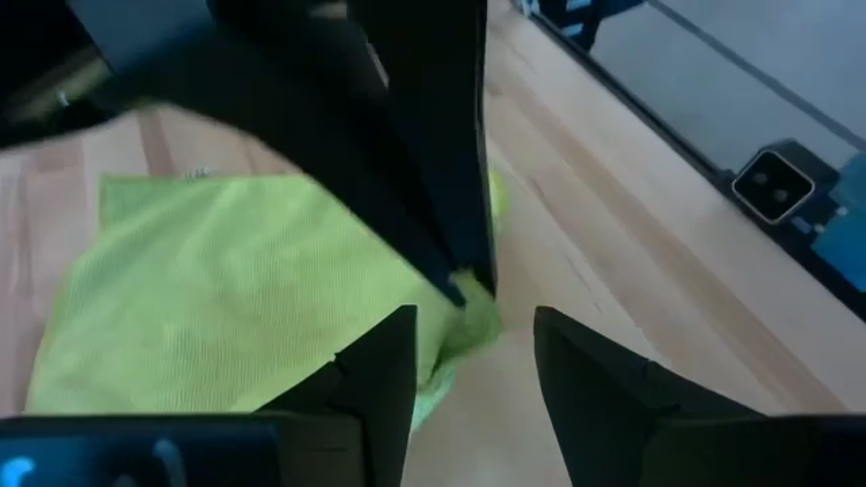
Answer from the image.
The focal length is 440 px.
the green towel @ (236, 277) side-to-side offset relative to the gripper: 0.145 meters to the left
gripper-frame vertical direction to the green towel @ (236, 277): down
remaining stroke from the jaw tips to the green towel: 0.170 meters
